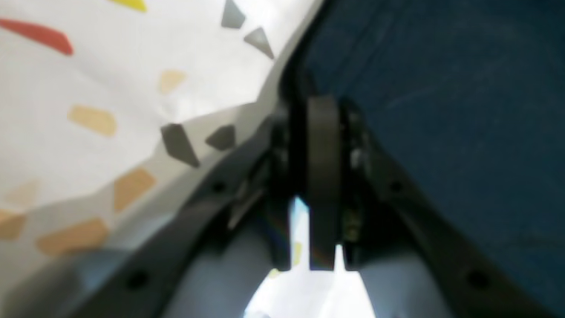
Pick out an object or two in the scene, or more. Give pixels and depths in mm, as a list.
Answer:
- table [52, 99]: 91 mm
- t-shirt [535, 62]: 157 mm

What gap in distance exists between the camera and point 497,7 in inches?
5.77

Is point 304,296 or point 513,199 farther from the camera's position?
point 513,199

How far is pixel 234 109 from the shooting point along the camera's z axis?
0.110 m

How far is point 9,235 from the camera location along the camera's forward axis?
0.292ft

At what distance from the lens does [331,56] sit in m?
0.117

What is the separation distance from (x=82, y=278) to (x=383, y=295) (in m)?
0.068

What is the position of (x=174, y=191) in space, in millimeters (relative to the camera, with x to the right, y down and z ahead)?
(-27, 8, 104)

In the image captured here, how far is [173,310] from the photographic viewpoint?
63 millimetres

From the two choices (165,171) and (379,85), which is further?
(379,85)

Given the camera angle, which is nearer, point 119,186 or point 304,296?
point 119,186

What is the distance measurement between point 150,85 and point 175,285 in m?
0.054

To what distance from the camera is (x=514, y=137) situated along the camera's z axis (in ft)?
0.504

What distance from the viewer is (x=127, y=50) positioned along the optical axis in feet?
0.320

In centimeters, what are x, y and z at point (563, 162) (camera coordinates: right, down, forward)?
(12.2, 0.2, 16.6)

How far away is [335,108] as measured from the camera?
102 mm

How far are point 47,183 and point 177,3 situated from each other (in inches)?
2.04
